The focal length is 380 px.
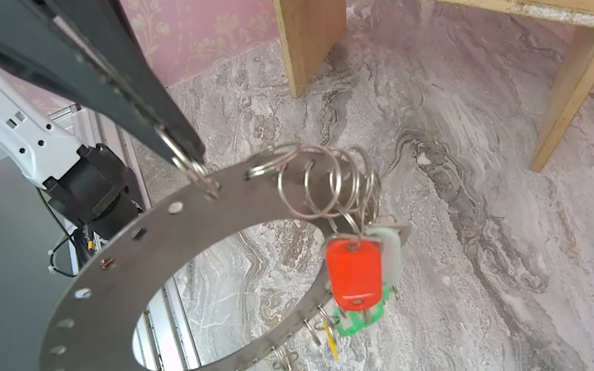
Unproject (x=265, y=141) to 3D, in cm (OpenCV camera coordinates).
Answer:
(-4.9, -6.5, 62.4)

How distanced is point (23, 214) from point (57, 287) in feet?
0.523

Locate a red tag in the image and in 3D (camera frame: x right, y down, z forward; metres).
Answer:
(354, 274), at (0.023, 0.034, 0.149)

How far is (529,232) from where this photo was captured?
0.472 m

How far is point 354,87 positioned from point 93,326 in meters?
0.600

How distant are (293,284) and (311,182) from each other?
376 mm

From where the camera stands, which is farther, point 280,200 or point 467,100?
point 467,100

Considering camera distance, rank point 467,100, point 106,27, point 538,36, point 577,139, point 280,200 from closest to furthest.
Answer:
point 106,27 → point 280,200 → point 577,139 → point 467,100 → point 538,36

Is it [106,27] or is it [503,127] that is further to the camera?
[503,127]

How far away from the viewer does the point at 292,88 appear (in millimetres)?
655

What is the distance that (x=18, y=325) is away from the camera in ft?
1.666

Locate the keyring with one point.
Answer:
[115,283]

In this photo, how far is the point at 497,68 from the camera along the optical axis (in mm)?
635

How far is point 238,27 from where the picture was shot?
2.588ft

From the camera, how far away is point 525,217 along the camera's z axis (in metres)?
0.484

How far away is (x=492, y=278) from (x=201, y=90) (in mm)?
561

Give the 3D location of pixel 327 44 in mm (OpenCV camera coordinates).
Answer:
(56, -237, 702)

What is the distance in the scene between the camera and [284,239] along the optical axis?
519mm

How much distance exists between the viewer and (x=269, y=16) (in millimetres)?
802
